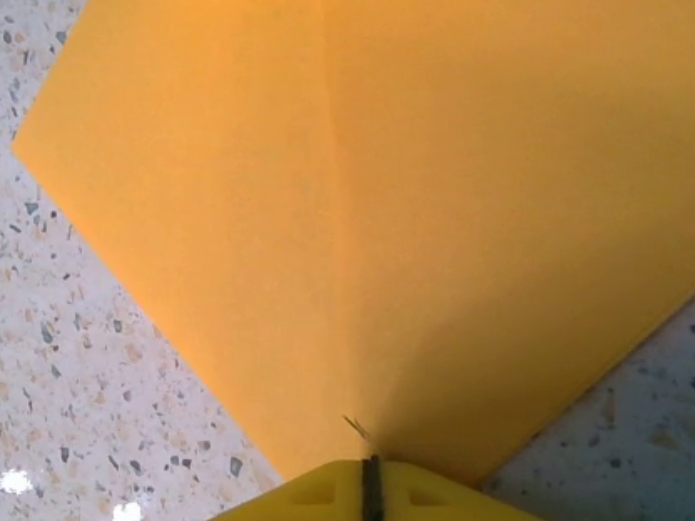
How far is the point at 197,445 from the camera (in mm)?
114

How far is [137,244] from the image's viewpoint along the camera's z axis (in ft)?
0.377

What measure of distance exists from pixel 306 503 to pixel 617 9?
6.6 cm

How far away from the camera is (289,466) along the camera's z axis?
0.340ft

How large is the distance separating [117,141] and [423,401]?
68mm

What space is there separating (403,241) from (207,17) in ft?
0.152

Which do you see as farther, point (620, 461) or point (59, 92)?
point (59, 92)

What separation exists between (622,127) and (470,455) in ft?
0.150

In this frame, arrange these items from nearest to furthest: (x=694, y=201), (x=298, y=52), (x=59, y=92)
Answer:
1. (x=694, y=201)
2. (x=298, y=52)
3. (x=59, y=92)

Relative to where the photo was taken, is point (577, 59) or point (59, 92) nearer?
point (577, 59)

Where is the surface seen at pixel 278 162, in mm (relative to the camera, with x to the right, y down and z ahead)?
(-10, -14, 96)

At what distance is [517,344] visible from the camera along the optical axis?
0.265 feet

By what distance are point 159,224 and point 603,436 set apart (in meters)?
0.076

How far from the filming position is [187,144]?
0.105 metres

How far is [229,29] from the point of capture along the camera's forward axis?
0.097 metres

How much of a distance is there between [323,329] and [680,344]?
4.7cm

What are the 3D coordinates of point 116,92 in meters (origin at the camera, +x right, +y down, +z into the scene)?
(-0.039, -0.029, 0.112)

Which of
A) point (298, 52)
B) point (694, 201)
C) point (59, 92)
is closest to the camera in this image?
point (694, 201)

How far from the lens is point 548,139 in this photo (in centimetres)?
7.5

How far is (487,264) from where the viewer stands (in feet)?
0.266

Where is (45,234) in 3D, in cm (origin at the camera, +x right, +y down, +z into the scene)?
(-5.9, -0.5, 12.9)

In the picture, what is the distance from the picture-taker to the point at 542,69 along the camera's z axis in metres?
0.074
